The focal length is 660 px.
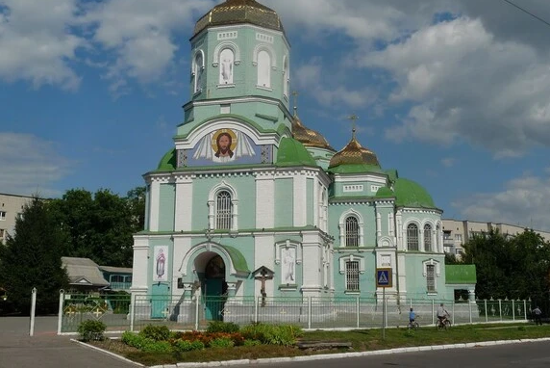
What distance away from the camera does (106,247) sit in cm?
5841

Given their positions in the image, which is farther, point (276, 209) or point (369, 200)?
point (369, 200)

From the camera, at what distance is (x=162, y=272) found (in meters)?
31.4

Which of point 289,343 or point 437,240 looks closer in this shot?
point 289,343

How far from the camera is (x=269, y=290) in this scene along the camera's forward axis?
30.0m

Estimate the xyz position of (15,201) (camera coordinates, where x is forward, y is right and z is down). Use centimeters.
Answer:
(6921, -2759, 190)

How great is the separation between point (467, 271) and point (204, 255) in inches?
754

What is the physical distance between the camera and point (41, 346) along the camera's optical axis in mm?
17048

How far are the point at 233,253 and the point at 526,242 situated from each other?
34290 millimetres

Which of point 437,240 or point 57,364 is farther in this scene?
point 437,240

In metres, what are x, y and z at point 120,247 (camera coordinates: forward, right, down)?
(58.60, -13.84, 5.64)

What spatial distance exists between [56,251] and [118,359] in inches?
1102

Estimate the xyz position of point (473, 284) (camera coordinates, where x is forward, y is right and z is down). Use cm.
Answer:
(4164, 1245, 630)

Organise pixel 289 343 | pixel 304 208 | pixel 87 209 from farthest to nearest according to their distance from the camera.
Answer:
pixel 87 209 → pixel 304 208 → pixel 289 343

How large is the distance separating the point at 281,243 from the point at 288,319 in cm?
482

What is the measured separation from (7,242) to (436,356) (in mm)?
31570

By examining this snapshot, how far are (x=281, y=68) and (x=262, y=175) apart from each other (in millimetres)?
6866

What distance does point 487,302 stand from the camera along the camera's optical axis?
114ft

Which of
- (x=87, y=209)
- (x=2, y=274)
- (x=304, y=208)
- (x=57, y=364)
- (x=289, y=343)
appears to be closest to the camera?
(x=57, y=364)

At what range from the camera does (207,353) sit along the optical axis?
15.1 metres

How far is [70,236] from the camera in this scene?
5815 centimetres

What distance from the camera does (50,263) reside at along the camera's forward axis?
4013cm

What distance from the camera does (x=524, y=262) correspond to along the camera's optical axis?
2075 inches
